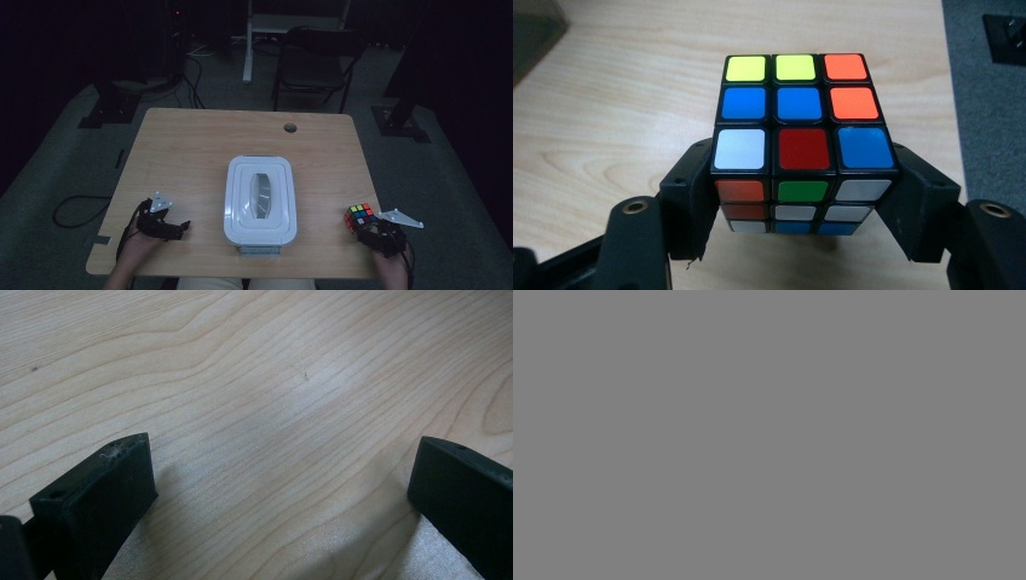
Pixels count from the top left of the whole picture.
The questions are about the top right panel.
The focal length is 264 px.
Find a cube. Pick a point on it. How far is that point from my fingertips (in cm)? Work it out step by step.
Where the fingertips would meet: at (789, 160), depth ~ 11.2 cm
Cube: at (802, 142), depth ~ 7.3 cm
Ahead = object depth - fingertip depth = 7.3 - 11.2 = -3.9 cm
Right of the fingertips ~ 0.1 cm
Down from the fingertips ~ -0.7 cm
Distance = sqrt(ahead**2 + right**2 + down**2) = sqrt((-3.9)**2 + 0.1**2 + (-0.7)**2) = 4.0 cm
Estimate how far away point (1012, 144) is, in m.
0.839
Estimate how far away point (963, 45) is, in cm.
108.0
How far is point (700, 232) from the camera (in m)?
0.071
